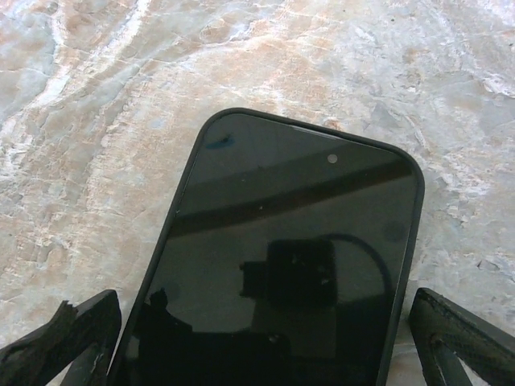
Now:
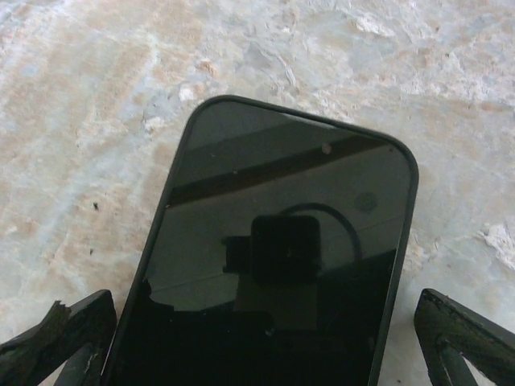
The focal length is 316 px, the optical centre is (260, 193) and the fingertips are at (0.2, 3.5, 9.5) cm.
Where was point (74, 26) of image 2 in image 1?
[200, 82]
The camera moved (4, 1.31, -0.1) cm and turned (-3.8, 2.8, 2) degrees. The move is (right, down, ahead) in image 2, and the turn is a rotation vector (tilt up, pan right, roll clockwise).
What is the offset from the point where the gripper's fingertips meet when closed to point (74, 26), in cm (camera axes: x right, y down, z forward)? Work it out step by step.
Match in image 1: (200, 82)
Lens distortion: small
Without the rotation = (200, 82) rotated by (3.8, -2.8, -2) degrees = (178, 59)
Parallax in x = 178 - 74 = 104 px
Pixels from centre = 178 - 260 = -82 px
Depth = (focal length × move right - pixels from centre × move ahead) / parallax = (316 × 4 - (-82) × (-0.1)) / 104 = (1264 - 8.2) / 104 = 1255.8 / 104 = 12.1 cm
Right of the camera = (x - centre x) × depth / focal length = (74 - 260) × 12.1 / 316 = -7.1 cm
Down from the camera = (y - centre y) × depth / focal length = (26 - 193) × 12.1 / 316 = -6.4 cm
Offset = (right, down, depth) - fingertips = (-7.1, -6.4, 12.1) - (0.2, 3.5, 9.5) = (-7.3, -9.9, 2.6) cm
If I closed now, would that point be between the fingertips? no
